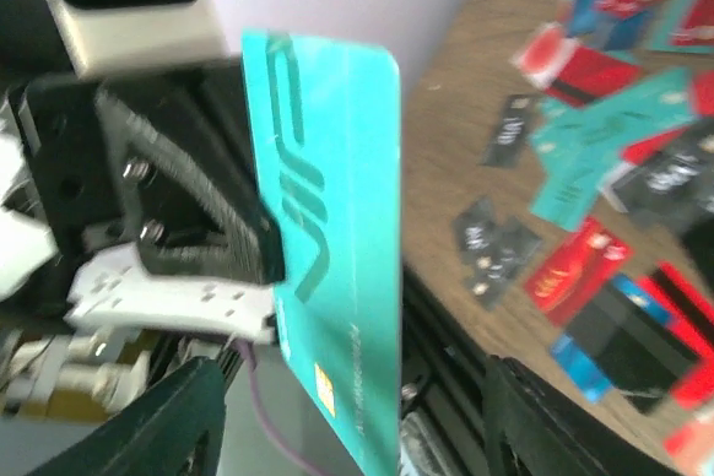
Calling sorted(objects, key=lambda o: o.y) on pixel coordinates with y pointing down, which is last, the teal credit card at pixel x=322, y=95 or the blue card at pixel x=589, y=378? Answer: The blue card
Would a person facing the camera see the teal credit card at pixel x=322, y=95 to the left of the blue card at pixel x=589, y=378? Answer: No
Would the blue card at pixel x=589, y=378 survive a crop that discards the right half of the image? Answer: No
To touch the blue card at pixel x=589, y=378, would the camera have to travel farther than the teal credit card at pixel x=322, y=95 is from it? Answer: Yes
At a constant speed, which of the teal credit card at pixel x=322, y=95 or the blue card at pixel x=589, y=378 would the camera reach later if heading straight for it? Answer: The blue card
